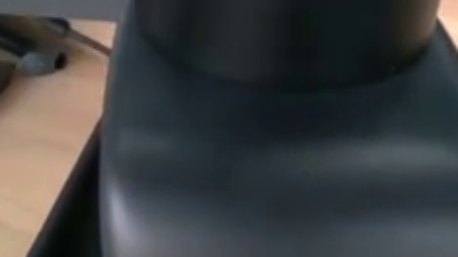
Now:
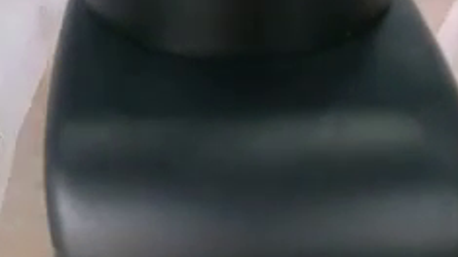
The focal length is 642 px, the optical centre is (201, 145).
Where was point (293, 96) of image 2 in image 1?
on the gripper
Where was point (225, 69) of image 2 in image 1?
on the gripper
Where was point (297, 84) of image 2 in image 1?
on the gripper
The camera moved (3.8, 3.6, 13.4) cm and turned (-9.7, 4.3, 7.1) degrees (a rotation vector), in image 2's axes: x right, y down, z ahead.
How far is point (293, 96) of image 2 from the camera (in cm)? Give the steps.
Match in image 1: it moves with the camera, so can't triangulate
Depth by eye ≈ 6.0 cm
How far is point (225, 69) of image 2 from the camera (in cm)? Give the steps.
Match in image 1: it moves with the camera, so can't triangulate
Depth by eye ≈ 6.3 cm
